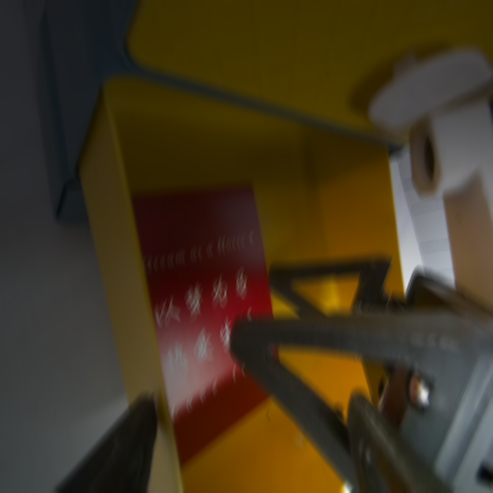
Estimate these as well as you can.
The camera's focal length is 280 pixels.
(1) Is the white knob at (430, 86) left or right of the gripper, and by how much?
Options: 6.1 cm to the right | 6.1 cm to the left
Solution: 6.1 cm to the right
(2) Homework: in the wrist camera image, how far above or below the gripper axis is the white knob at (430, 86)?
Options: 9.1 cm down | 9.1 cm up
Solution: 9.1 cm up
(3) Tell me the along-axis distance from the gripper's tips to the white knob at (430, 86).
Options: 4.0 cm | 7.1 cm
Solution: 4.0 cm
